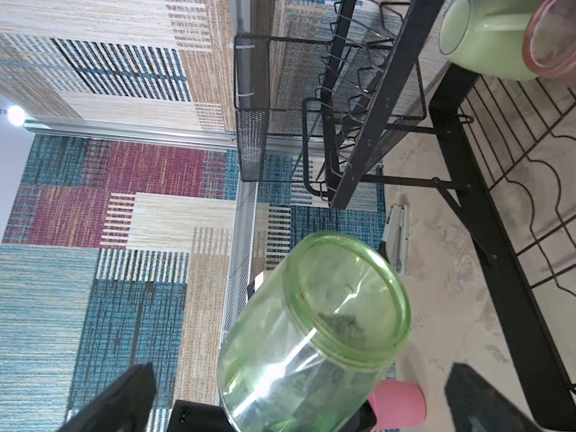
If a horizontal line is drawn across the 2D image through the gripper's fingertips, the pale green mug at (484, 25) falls above it.
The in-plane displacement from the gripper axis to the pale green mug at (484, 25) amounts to 18.5 cm right and 10.0 cm up.
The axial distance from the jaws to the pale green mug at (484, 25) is 29.3 cm.
